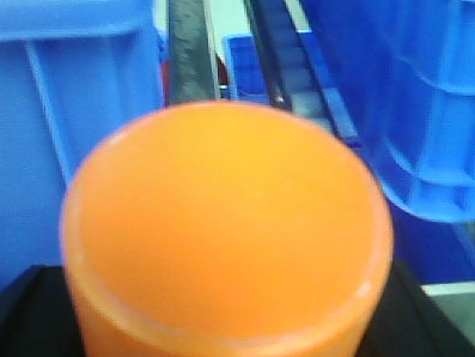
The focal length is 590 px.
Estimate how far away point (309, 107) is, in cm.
43.8
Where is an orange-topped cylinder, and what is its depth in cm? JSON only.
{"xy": [227, 231], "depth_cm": 7.6}
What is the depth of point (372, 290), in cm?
7.4
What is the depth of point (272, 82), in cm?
49.8
